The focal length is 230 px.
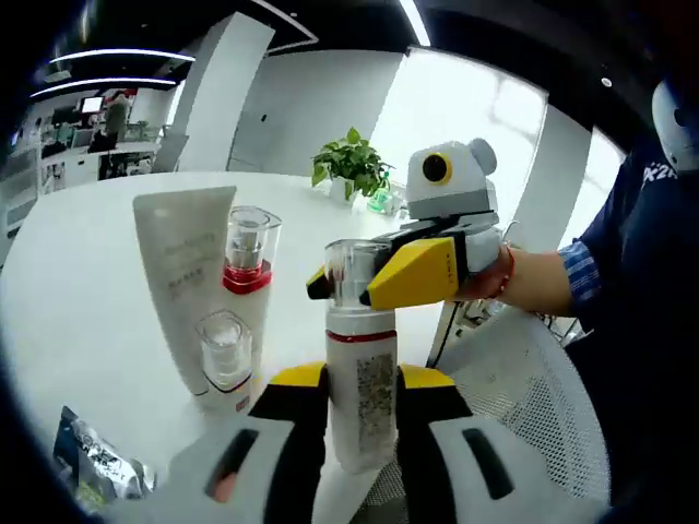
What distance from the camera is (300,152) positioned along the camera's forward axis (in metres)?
2.747

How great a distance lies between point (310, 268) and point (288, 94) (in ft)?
10.995

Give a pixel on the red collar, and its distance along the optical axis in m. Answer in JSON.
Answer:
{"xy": [247, 277], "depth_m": 0.143}

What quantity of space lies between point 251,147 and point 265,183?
8.693 ft

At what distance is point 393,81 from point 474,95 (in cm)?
98.4

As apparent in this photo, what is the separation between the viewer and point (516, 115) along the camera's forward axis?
168.7 centimetres

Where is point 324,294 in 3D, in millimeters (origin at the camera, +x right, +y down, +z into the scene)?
(-14, 15, 111)

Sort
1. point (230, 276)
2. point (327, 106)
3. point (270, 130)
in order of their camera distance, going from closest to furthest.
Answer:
point (230, 276) → point (327, 106) → point (270, 130)

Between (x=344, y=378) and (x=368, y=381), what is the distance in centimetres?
1.0

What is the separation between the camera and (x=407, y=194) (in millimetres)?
200

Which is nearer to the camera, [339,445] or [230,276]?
[339,445]

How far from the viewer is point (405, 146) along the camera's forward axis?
2.323 m

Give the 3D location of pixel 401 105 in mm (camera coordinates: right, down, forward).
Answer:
(561, -1840, 2201)

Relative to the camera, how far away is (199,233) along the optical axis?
0.098 meters

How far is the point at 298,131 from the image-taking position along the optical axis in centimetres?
268.2

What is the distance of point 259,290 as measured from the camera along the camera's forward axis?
0.501ft

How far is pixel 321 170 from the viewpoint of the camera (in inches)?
43.38
